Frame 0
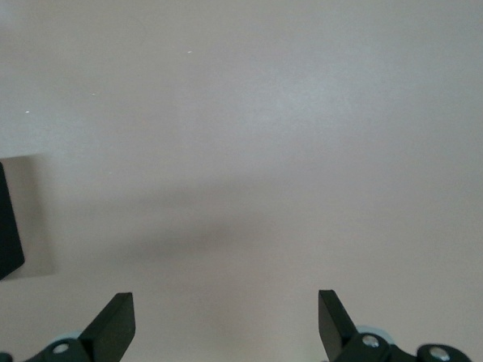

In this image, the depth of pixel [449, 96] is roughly 58 cm.
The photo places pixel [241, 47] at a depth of 59 cm.
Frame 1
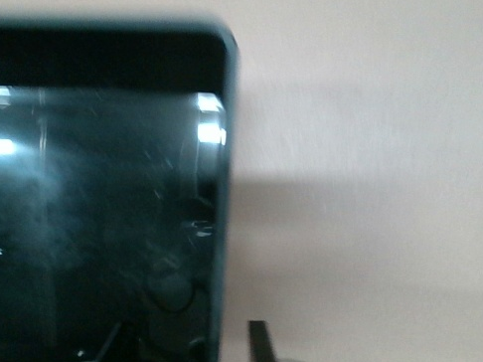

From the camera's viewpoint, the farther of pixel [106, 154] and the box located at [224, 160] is pixel [106, 154].
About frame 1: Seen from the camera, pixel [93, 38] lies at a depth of 14 cm.
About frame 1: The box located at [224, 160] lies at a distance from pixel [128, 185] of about 10 cm.
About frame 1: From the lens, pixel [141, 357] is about 24 cm away.
